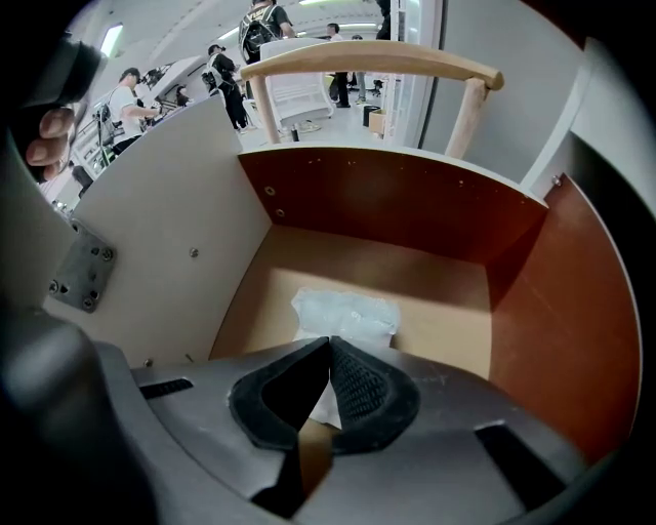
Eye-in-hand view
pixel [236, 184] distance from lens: 13 cm.
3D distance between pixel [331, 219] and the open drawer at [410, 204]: 8 cm.
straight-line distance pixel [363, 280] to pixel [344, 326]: 5 cm.
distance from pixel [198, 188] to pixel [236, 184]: 4 cm.
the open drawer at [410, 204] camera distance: 11 cm.
